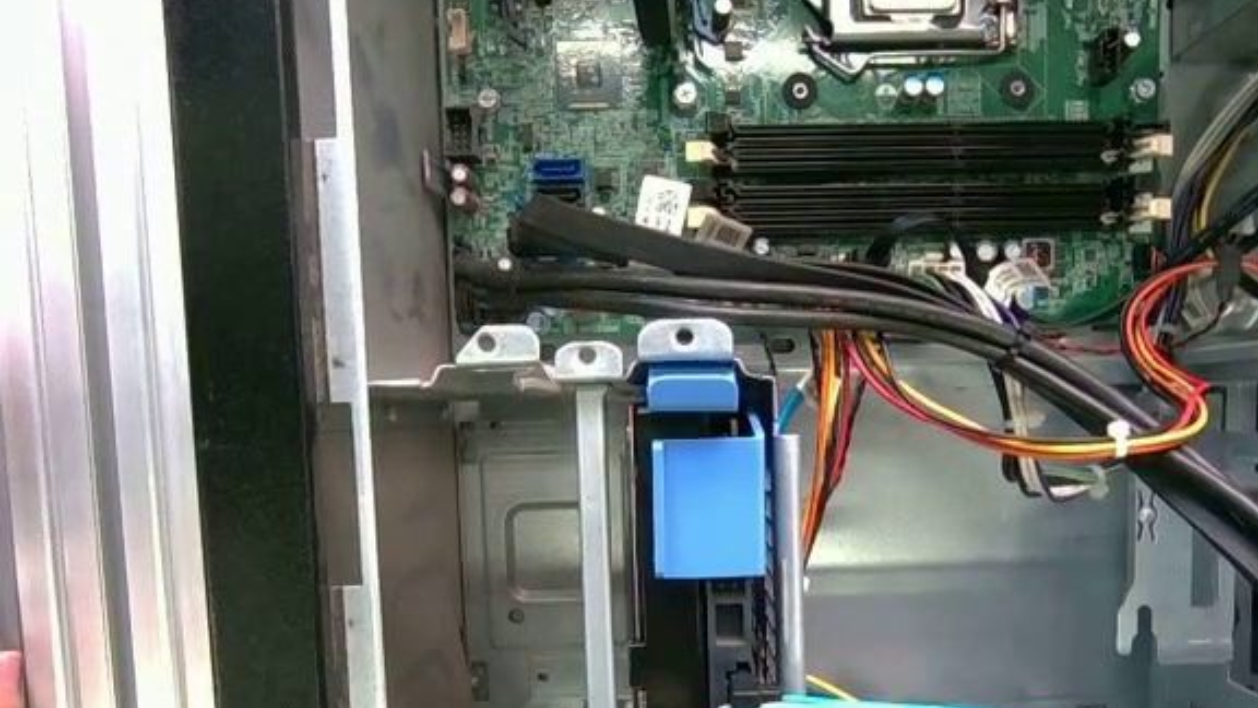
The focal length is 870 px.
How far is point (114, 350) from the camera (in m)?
0.31
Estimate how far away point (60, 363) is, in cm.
31.0
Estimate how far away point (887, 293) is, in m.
0.24
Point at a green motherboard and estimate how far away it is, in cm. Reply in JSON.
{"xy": [551, 75], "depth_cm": 29.1}
